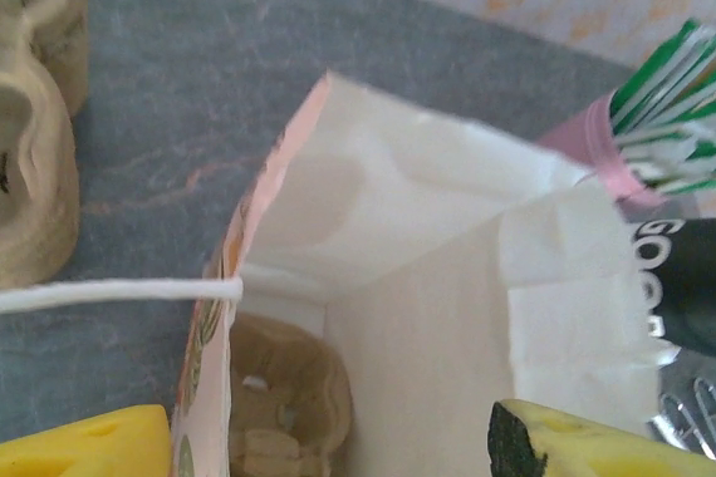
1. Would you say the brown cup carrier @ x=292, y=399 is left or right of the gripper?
left
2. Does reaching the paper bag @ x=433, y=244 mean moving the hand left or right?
right
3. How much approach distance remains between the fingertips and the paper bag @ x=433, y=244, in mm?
174 mm
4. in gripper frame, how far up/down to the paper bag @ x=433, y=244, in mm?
down: 45 mm
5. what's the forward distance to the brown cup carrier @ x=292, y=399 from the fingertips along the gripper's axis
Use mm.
214 mm
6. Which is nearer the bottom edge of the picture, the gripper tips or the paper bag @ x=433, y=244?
the gripper tips
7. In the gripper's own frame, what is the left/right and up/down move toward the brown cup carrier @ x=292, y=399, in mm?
left: 26 mm, down: 195 mm
